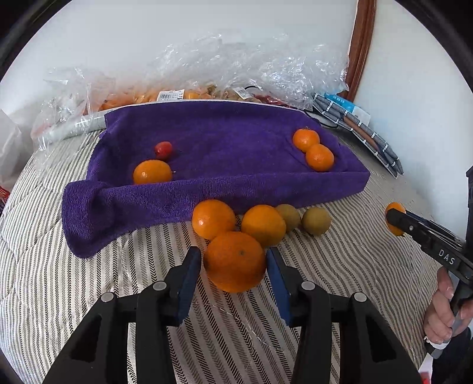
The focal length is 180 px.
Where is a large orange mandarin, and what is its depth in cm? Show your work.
Pixel: (233, 258)
Opposite edges: (206, 272), (263, 250)
Size in pixels = √((263 - 206)² + (272 - 250)²) = 61 px
Physical size ≈ 3.8 cm
Depth = focal length × physical size / size in pixels = 180 × 3.8 / 61 = 11.2 cm
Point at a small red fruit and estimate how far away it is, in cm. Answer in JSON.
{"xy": [163, 149], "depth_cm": 18.2}
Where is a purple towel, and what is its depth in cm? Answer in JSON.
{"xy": [235, 154], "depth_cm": 22.1}
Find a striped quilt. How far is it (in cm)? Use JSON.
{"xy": [232, 338], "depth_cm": 9.4}
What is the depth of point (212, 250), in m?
0.108
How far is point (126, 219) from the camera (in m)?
0.125
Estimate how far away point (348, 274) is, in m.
0.136
